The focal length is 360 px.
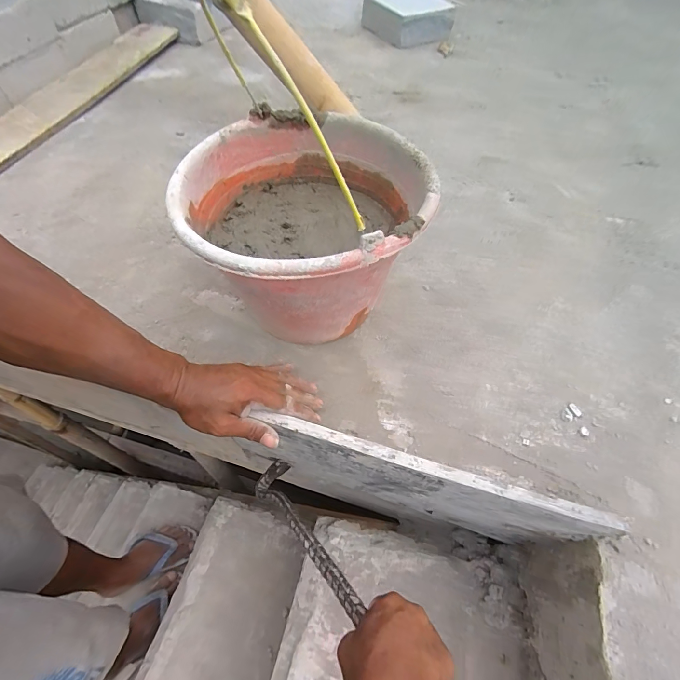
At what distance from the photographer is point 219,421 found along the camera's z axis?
367 mm

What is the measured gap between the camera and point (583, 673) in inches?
13.50

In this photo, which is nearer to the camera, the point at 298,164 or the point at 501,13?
the point at 298,164

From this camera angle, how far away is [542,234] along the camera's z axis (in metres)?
0.648

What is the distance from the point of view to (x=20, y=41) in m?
0.753

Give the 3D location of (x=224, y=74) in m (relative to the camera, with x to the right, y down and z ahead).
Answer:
(-0.290, -0.663, 0.913)

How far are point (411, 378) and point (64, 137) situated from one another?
0.840 metres

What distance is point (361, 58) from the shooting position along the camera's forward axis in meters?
1.054

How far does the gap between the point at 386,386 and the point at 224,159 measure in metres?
0.344

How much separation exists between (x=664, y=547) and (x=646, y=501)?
0.147ft

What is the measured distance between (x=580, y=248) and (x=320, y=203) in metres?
0.471

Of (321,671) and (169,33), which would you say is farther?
(169,33)

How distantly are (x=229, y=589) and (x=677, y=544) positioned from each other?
28.28 inches

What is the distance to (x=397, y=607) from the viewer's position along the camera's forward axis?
0.315 m

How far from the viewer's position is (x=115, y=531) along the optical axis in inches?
49.25

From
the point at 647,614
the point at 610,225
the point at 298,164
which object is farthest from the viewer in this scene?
the point at 610,225

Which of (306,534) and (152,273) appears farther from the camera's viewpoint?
(152,273)

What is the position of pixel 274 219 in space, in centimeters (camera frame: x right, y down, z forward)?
(-8.0, -14.9, 44.9)

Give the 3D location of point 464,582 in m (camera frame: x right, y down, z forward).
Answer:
(0.190, 0.371, 0.559)

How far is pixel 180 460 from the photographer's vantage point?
1.737m

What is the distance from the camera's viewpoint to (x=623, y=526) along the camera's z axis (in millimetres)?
345

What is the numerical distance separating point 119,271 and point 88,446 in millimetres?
1245

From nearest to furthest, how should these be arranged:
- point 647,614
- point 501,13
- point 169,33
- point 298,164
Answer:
point 647,614 → point 298,164 → point 169,33 → point 501,13
